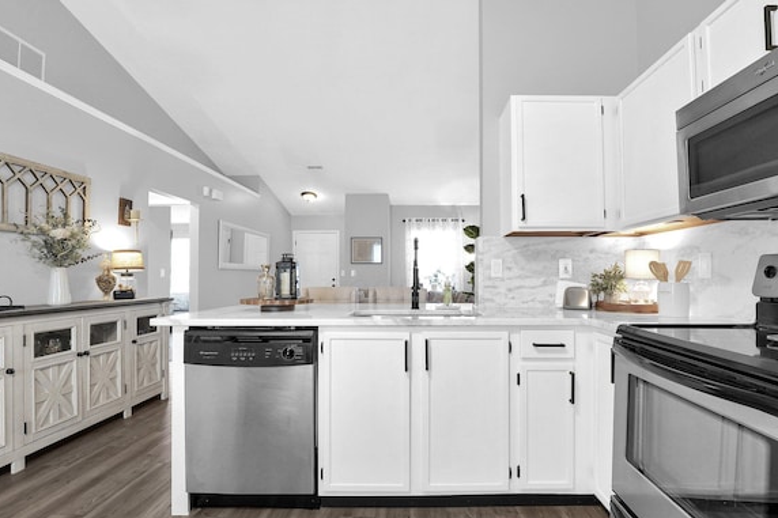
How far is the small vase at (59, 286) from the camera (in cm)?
332.3
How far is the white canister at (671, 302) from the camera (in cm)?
211.9
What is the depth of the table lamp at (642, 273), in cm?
245.4
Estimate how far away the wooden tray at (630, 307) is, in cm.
246.2
